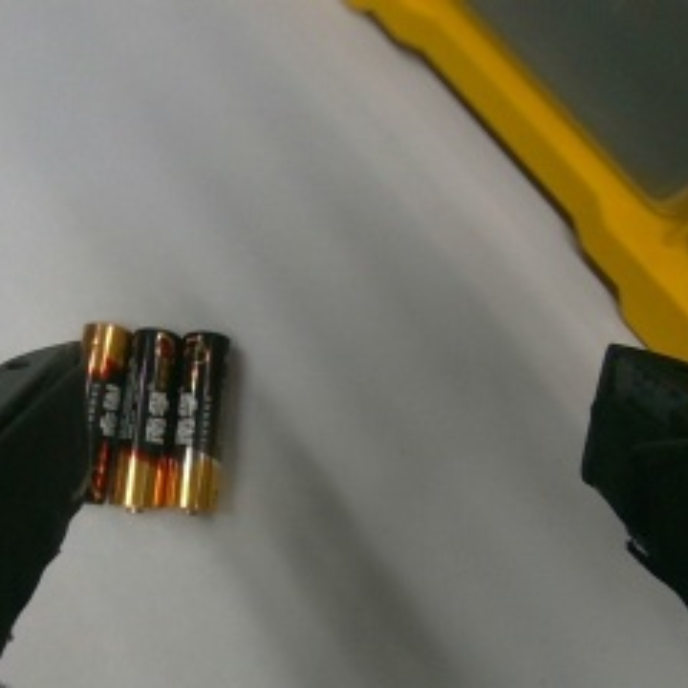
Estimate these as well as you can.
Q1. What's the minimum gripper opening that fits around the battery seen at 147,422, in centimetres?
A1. 1.4 centimetres

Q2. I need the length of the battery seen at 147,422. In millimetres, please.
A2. 49 millimetres

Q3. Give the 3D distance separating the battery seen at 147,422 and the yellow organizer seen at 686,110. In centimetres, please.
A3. 15.7 centimetres

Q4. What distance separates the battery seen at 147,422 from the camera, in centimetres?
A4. 16.7 centimetres

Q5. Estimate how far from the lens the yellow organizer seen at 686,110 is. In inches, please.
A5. 6.0 inches

